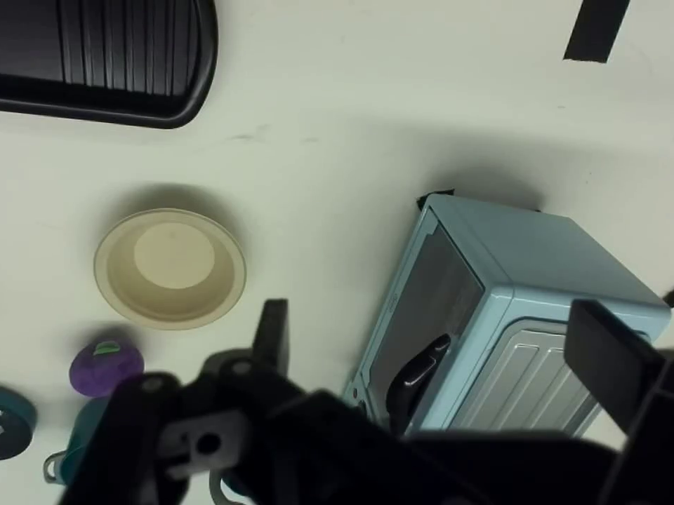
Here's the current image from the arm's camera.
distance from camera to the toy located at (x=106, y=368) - 574 millimetres.
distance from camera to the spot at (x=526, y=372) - 456 millimetres.
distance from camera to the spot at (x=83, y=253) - 556 millimetres.
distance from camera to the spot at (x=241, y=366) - 115 millimetres.
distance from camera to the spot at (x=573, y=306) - 159 millimetres.
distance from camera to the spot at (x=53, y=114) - 453 millimetres.
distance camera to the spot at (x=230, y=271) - 567 millimetres.
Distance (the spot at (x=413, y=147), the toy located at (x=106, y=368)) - 420 millimetres.
